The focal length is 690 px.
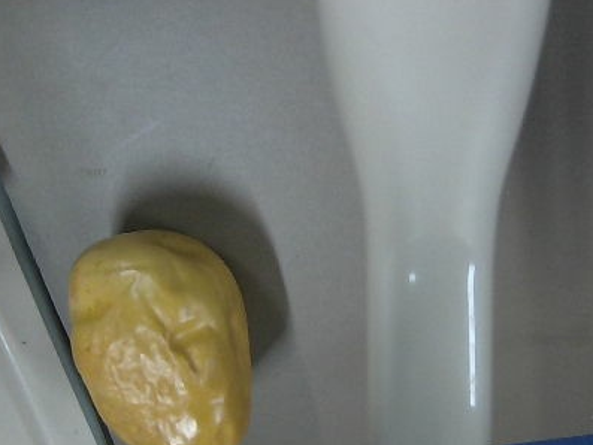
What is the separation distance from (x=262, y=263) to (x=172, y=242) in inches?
1.61

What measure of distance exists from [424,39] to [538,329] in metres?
0.21

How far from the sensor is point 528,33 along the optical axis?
11.2 centimetres

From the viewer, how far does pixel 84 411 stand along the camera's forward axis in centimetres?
31.9

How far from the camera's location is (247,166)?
264mm

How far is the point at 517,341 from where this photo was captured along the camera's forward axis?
28.9cm

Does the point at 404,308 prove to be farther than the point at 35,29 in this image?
No

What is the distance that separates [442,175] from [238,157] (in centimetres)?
15.5

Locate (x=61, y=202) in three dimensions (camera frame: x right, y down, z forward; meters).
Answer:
(-0.088, -0.007, 0.275)

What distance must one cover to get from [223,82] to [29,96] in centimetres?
6.8

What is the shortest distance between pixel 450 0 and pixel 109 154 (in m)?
0.18

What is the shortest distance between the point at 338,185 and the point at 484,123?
0.499ft

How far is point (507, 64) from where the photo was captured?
0.367 ft

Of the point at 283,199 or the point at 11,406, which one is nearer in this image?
the point at 283,199

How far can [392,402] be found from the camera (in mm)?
121

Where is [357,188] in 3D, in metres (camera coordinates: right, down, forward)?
(0.024, -0.013, 0.264)

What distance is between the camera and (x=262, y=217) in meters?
0.27

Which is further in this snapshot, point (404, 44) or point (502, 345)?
point (502, 345)

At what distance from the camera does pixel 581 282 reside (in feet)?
0.90

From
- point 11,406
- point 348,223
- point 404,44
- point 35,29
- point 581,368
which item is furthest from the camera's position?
point 11,406

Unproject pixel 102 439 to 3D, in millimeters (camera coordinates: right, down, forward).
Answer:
(-89, 101, 327)

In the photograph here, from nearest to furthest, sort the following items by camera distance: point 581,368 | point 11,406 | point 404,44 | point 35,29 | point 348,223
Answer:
point 404,44
point 35,29
point 348,223
point 581,368
point 11,406

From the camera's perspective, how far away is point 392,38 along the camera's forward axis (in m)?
0.11
